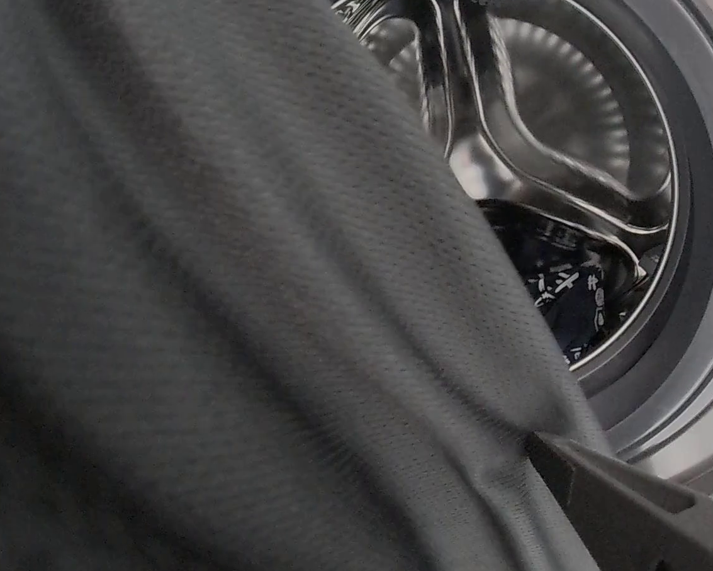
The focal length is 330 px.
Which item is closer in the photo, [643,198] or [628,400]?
[628,400]

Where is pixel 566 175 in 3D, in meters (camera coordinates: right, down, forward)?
(0.243, -0.125, 0.324)

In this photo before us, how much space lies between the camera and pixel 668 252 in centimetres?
14.3

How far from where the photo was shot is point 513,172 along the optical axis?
34.5 centimetres

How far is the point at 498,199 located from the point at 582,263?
5.92 inches

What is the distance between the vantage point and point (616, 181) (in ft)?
1.008

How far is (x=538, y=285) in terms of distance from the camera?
1.352 feet

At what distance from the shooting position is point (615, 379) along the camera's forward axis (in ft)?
0.543

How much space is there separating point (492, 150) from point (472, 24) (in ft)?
0.515

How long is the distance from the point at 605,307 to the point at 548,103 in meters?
0.254

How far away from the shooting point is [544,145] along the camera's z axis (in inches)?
12.56

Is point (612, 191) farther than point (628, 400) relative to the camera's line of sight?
Yes

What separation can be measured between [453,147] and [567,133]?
0.448ft

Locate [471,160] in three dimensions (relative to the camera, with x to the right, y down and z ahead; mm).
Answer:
(136, -148, 361)

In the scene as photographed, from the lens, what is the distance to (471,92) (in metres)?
0.327

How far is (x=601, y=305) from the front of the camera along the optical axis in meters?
0.338

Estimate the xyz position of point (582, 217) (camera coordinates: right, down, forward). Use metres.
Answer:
(0.274, -0.081, 0.340)

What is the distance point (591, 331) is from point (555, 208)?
153mm

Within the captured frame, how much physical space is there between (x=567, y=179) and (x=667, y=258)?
221 millimetres

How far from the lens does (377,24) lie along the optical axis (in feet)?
1.201

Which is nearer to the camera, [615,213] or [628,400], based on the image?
[628,400]
